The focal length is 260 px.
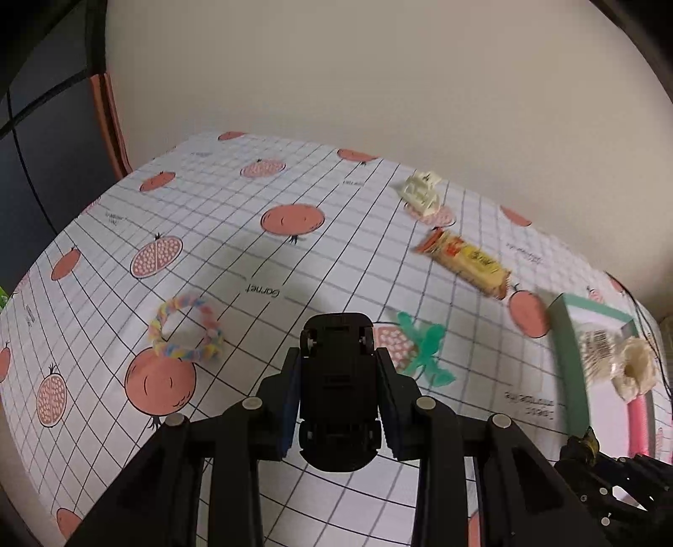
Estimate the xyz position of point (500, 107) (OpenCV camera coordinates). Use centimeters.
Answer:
(27.6, -30.5, 28.4)

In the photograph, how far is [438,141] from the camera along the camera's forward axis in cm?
38.4

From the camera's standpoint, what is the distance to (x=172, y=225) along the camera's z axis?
273 millimetres

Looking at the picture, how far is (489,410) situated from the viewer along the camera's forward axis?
0.165m

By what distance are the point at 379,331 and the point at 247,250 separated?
0.153 meters

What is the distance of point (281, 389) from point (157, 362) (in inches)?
6.06

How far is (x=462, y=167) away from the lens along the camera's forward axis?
1.293 ft

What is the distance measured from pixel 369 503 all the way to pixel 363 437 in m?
0.085

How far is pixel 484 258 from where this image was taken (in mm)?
233

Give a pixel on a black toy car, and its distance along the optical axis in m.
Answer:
(337,389), 0.103 m

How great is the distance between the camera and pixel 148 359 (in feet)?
0.559

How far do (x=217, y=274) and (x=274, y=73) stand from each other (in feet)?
1.602

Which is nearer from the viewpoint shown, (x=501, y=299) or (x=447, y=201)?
(x=501, y=299)

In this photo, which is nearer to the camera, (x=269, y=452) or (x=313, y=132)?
(x=269, y=452)

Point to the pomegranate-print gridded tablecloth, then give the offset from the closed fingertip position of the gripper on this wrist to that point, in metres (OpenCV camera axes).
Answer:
[253, 261], offset (-0.080, -0.062, 0.113)

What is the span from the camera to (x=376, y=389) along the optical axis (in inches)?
4.06

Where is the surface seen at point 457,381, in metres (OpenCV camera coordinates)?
(0.098, 0.073, 0.182)

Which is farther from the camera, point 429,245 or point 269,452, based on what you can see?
point 429,245

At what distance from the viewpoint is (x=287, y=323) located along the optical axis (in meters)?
0.205
